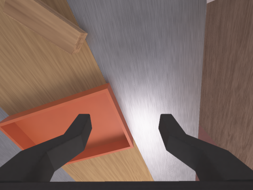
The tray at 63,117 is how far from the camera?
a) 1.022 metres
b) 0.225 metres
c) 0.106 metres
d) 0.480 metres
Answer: b) 0.225 metres
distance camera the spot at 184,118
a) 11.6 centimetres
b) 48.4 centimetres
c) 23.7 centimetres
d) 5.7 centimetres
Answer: c) 23.7 centimetres
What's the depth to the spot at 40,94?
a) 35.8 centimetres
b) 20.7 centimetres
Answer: b) 20.7 centimetres
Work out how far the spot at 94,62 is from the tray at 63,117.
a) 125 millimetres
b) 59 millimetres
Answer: a) 125 millimetres
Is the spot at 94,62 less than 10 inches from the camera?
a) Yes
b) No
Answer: a) Yes
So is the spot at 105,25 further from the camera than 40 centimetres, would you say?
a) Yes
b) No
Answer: b) No
